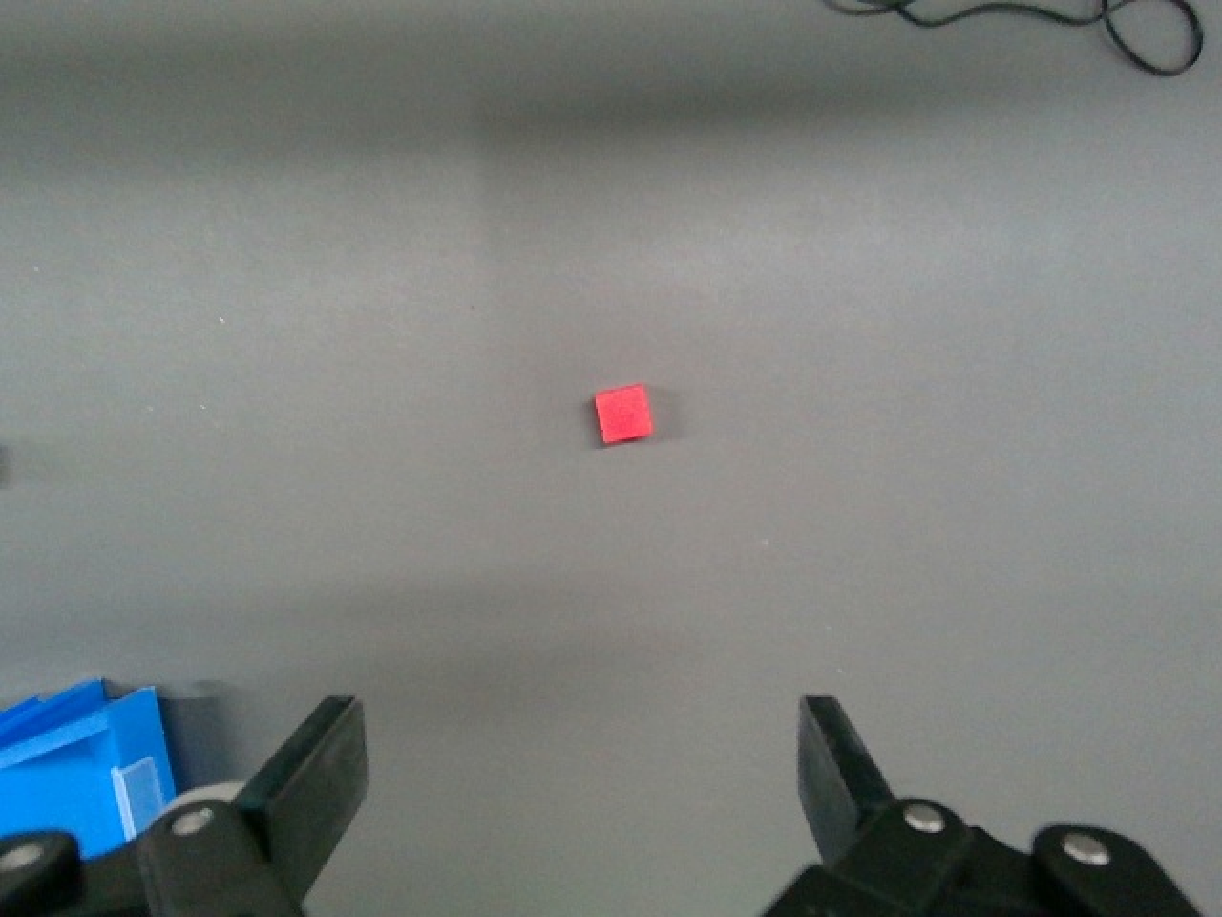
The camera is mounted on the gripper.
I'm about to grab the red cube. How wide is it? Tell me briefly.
Somewhere near 39 mm.
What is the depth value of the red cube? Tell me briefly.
Maybe 556 mm.
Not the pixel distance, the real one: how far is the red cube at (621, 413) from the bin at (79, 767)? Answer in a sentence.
It comes to 514 mm.
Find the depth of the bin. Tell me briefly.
About 582 mm.
